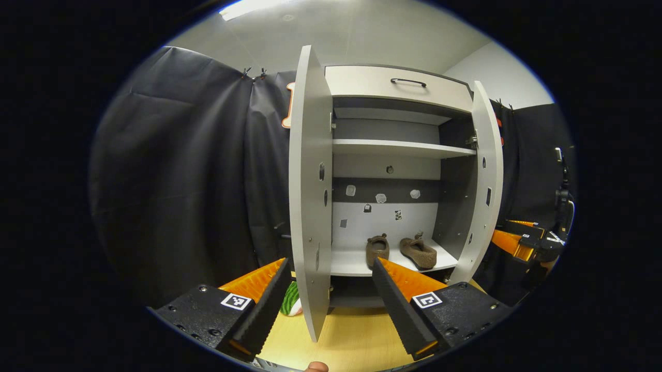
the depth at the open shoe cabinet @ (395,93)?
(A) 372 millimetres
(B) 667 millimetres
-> (A)
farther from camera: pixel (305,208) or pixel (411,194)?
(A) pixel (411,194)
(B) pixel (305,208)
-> (A)
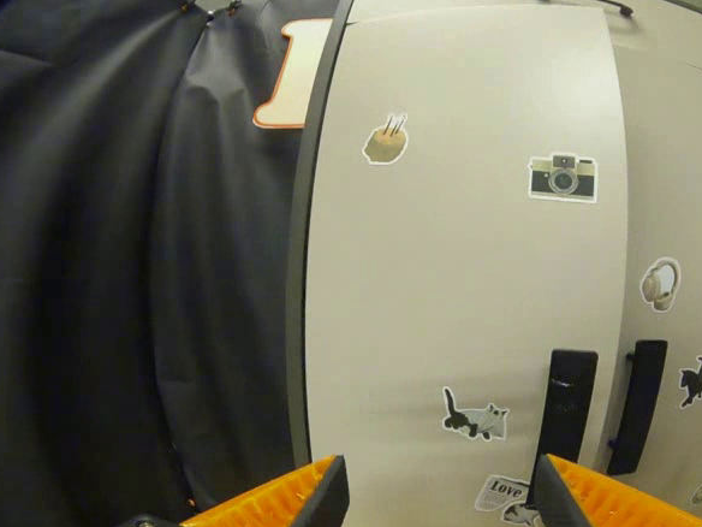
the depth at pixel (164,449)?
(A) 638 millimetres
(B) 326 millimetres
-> (A)
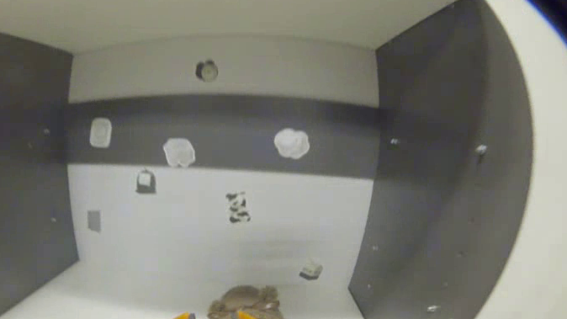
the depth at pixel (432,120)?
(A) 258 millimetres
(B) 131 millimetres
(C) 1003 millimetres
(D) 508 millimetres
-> (A)
